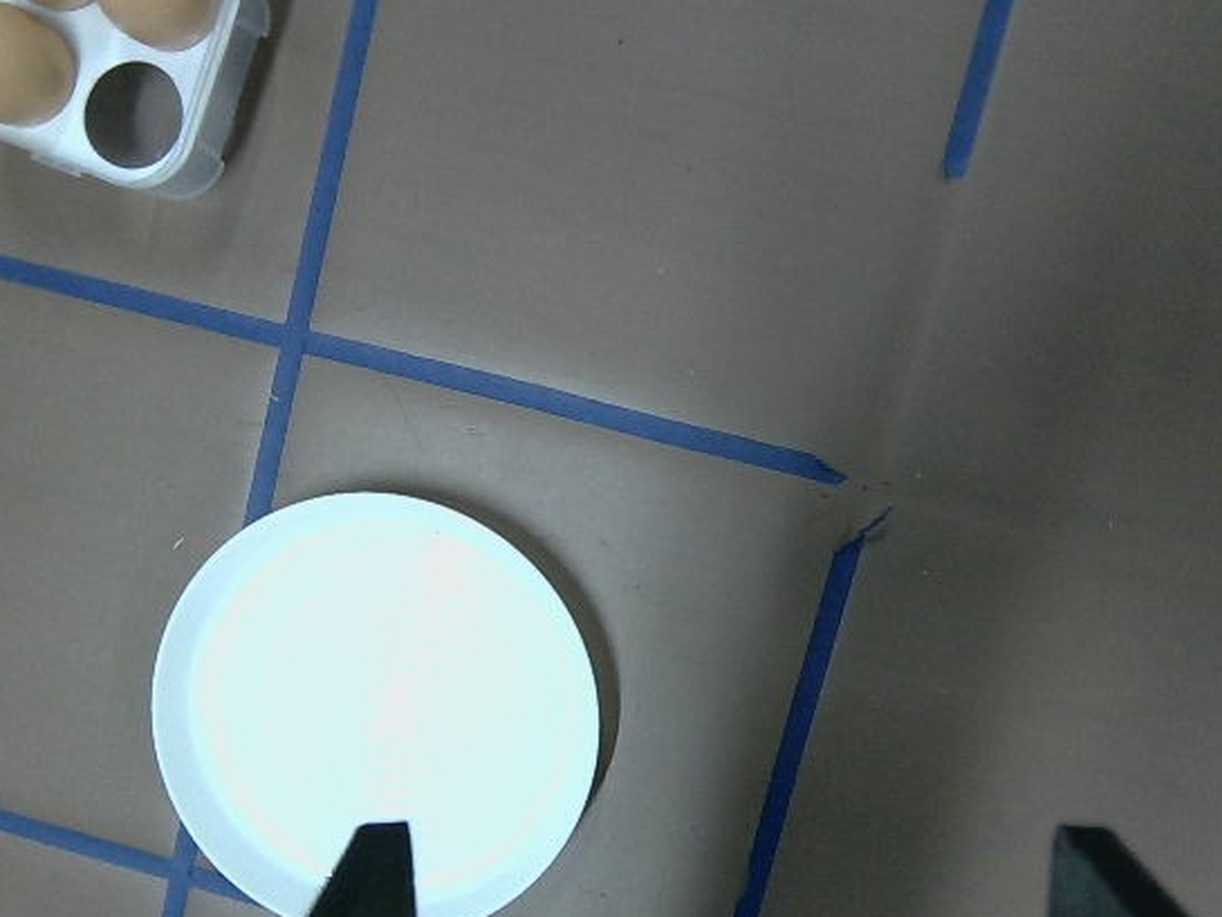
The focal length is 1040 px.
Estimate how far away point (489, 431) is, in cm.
41.8
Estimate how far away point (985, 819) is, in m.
0.414
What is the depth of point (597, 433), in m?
0.414
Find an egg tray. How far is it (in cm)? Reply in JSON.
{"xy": [122, 99], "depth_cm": 40.9}
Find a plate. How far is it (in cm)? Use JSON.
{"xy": [366, 660], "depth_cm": 42.8}
